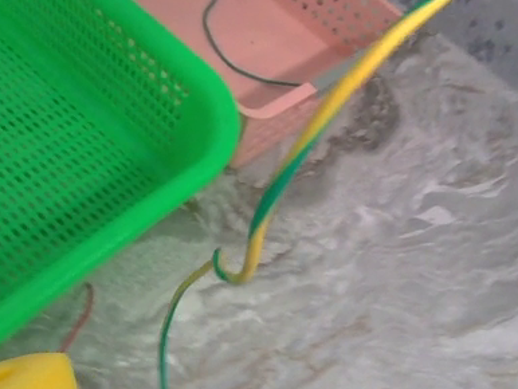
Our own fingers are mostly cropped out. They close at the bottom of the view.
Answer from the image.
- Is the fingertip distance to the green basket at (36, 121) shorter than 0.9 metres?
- yes
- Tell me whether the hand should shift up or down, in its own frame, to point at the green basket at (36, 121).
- down
